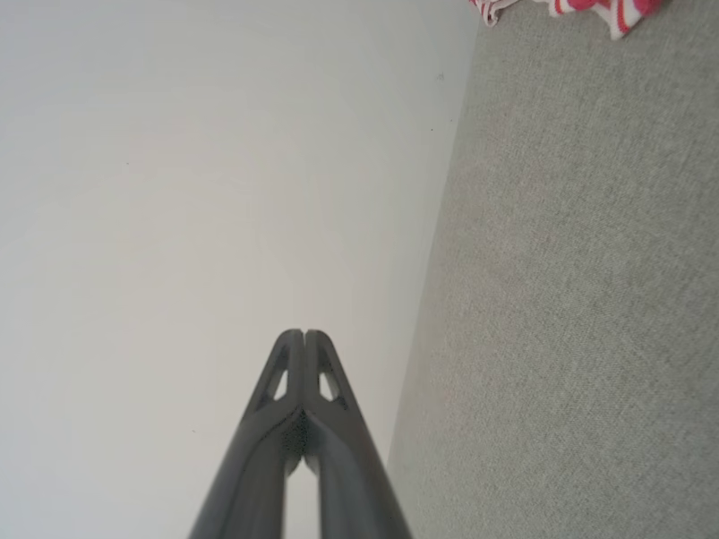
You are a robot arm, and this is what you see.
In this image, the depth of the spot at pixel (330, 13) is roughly 21.8 in.
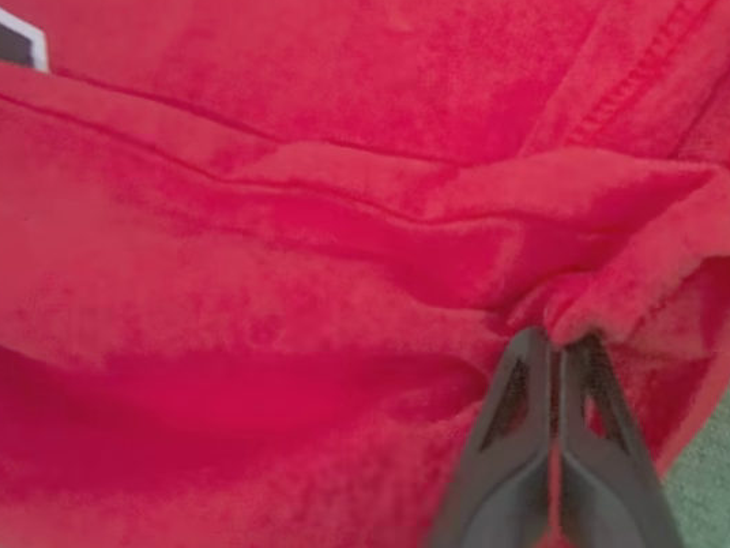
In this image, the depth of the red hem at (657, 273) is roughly 3.6 in.
